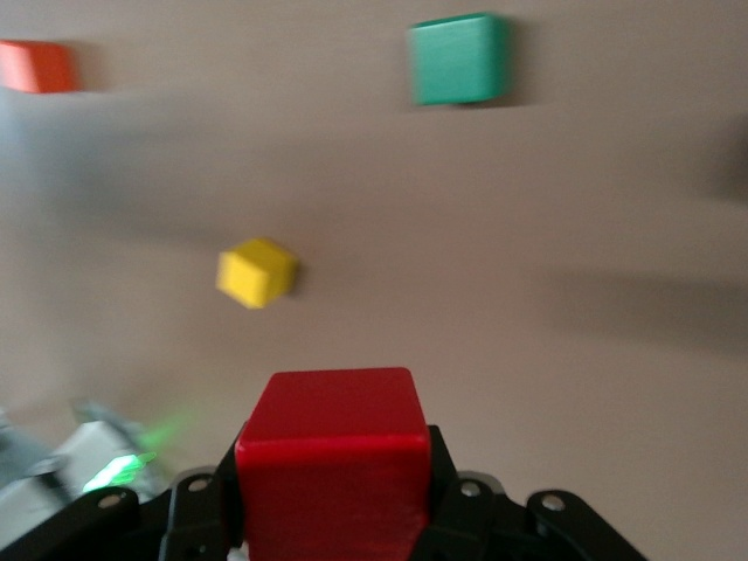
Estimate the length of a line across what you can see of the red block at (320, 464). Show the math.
Real size ~ 5.0 cm
Endpoints: (237, 464), (429, 464)
Apparent size = 429 - 237 = 192 px
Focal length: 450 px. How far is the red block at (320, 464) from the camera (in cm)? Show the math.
Depth = focal length * real size / apparent size = 450 * 5.0 / 192 = 11.7 cm
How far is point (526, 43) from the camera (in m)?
0.301
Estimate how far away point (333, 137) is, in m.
0.399
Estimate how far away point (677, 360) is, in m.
0.340
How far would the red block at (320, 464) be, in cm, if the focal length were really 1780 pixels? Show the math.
Depth = focal length * real size / apparent size = 1780 * 5.0 / 192 = 46.4 cm
